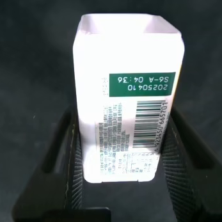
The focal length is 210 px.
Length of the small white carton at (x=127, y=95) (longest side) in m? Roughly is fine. Around 0.09 m, longest side.
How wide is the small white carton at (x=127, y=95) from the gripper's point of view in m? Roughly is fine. Just about 0.04 m.
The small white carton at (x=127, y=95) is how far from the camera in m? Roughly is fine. 0.09 m, roughly.
